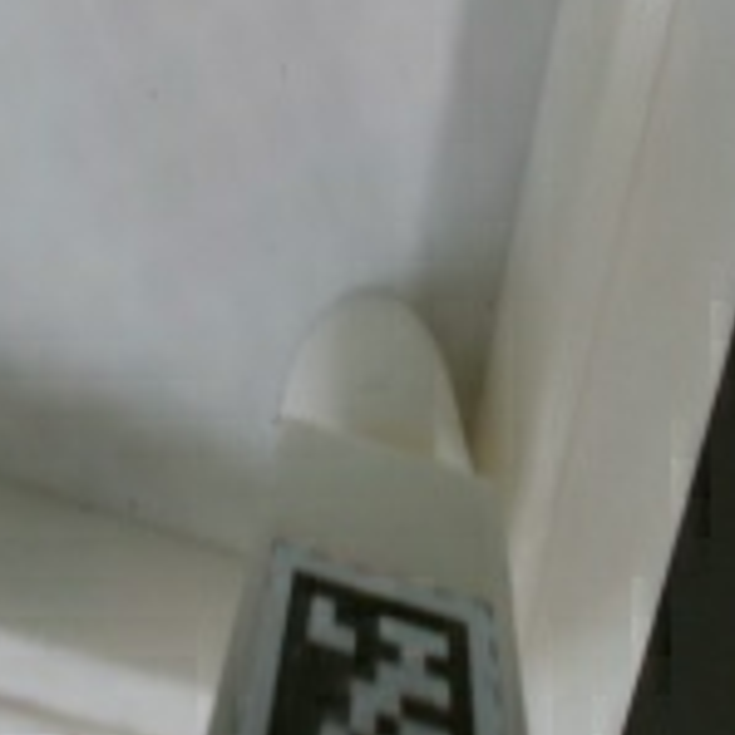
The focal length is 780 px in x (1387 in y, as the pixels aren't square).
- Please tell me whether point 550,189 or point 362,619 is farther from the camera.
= point 550,189
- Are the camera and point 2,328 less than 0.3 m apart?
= yes
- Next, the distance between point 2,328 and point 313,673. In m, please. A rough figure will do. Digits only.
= 0.08
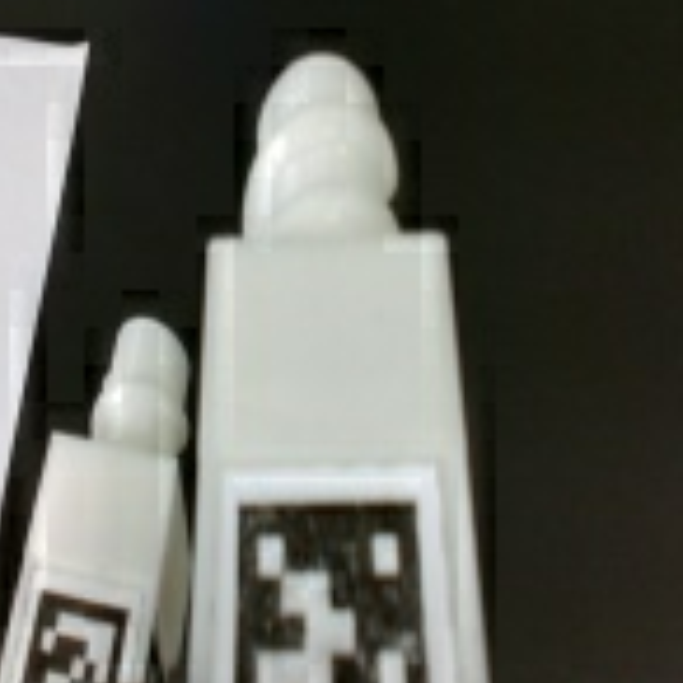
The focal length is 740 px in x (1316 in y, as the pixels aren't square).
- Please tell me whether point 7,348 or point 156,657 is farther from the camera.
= point 7,348
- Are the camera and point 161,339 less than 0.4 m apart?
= yes
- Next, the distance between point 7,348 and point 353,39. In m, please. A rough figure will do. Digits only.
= 0.13
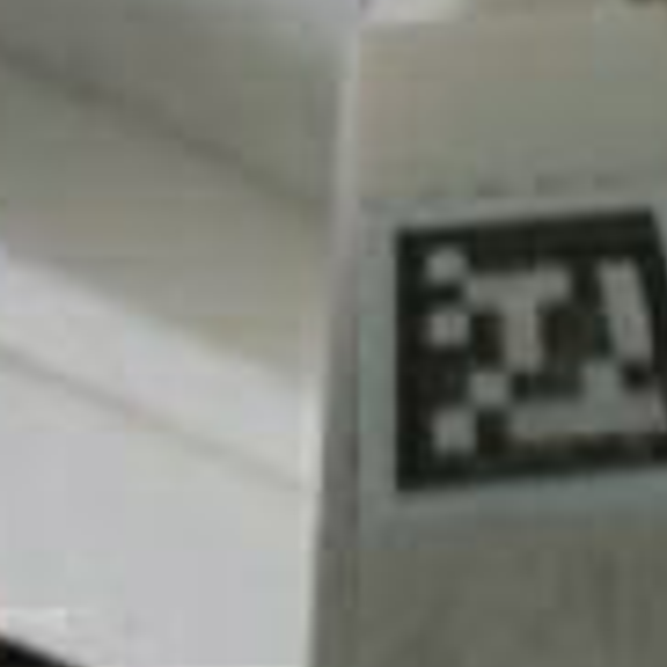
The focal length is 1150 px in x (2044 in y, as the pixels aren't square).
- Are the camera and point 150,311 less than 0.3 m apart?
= yes
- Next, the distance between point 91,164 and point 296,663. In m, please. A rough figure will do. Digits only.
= 0.04
